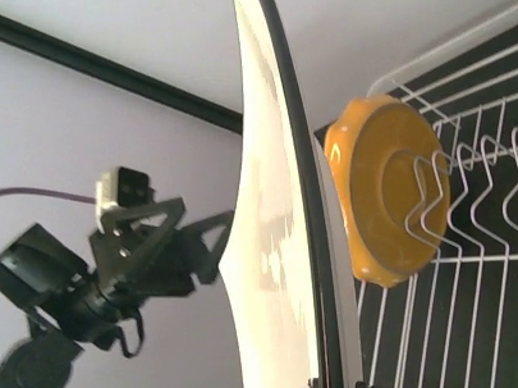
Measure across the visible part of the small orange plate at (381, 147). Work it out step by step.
Actual size ≈ 17.9 cm
Edge pixels: (371, 98), (414, 273)
Apparent size = sqrt((414 - 371)^2 + (273 - 98)^2) = 180 px
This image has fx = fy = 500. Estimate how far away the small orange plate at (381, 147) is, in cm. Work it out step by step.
Distance = focal length * actual size / apparent size = 500 * 17.9 / 180 = 49.7 cm
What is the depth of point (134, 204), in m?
0.492
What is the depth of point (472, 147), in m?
0.572
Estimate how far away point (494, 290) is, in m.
0.496
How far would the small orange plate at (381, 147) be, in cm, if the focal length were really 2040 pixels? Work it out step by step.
Distance = focal length * actual size / apparent size = 2040 * 17.9 / 180 = 202.9 cm
